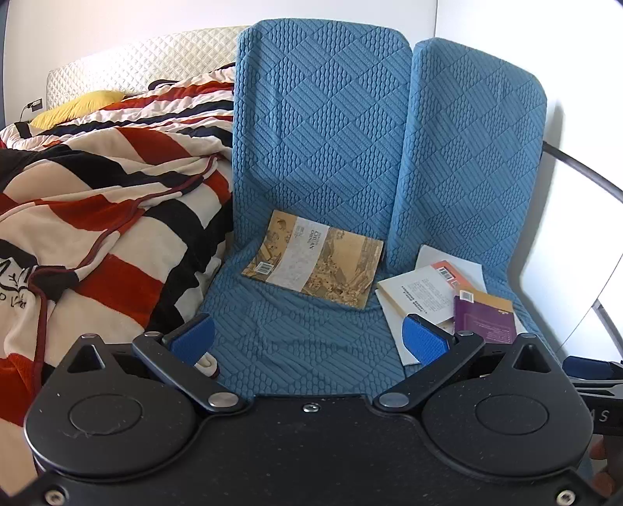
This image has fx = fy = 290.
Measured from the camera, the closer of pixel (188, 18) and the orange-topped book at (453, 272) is the orange-topped book at (453, 272).
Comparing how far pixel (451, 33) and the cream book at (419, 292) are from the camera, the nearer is the cream book at (419, 292).
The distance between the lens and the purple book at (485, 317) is 53.3 cm.
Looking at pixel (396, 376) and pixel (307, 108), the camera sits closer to pixel (396, 376).
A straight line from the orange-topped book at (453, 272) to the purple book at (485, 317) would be 15.6 cm long.
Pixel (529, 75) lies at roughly 44.8 cm from the camera.
